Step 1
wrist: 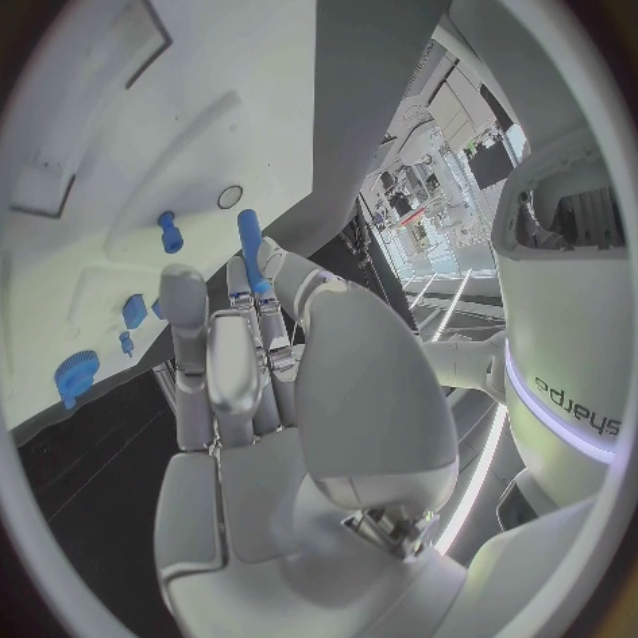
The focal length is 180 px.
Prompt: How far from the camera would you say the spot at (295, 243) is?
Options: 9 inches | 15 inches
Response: 15 inches

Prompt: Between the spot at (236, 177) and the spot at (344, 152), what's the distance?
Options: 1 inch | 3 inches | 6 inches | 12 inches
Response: 6 inches

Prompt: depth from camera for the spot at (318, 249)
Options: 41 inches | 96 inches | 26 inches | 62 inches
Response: 26 inches

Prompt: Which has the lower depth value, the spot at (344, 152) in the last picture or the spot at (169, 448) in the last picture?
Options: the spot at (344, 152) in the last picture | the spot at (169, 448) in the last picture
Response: the spot at (344, 152) in the last picture

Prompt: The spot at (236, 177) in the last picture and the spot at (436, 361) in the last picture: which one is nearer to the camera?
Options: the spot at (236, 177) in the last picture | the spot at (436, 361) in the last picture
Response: the spot at (236, 177) in the last picture

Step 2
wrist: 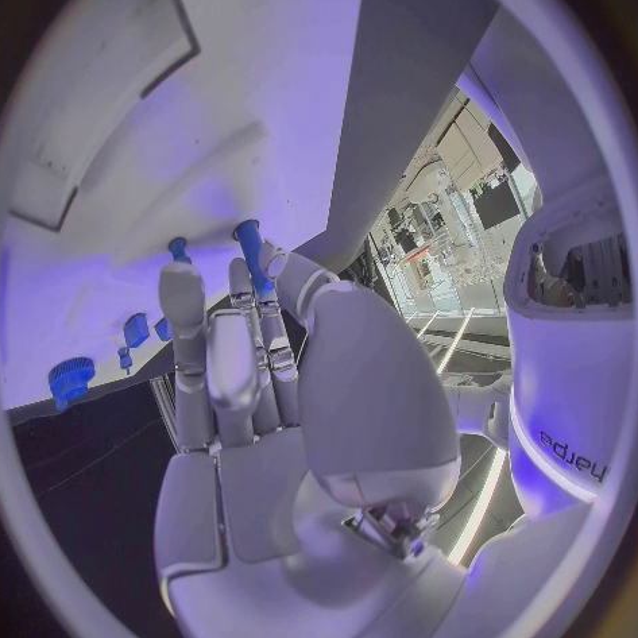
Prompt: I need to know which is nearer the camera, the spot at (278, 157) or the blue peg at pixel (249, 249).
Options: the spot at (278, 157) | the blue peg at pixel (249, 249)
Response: the spot at (278, 157)

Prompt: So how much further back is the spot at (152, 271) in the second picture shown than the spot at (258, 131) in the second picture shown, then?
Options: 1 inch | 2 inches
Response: 1 inch

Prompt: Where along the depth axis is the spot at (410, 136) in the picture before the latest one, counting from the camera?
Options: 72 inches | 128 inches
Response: 72 inches

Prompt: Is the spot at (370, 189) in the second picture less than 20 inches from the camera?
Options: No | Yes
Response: Yes

